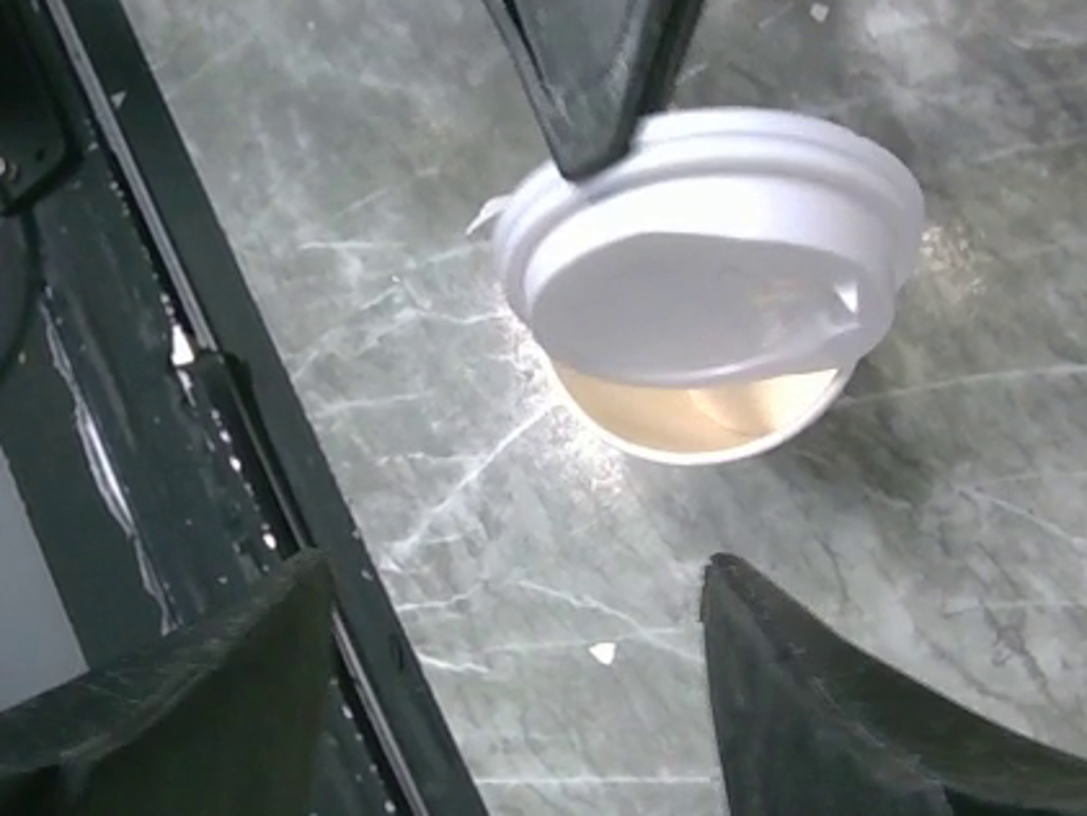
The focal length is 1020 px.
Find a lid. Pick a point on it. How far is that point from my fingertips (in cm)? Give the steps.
Where the fingertips would meet: at (517, 577), depth ≈ 14.9 cm
Lid: at (744, 249), depth ≈ 18.6 cm
Ahead = object depth − fingertip depth = 18.6 − 14.9 = 3.7 cm
Right of the fingertips ≈ 4.0 cm
Down from the fingertips ≈ -5.5 cm
Distance = √(ahead² + right² + down²) = √(3.7² + 4.0² + (-5.5)²) = 7.7 cm
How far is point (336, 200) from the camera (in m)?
0.432
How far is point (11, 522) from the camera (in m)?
0.487
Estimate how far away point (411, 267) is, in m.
0.417
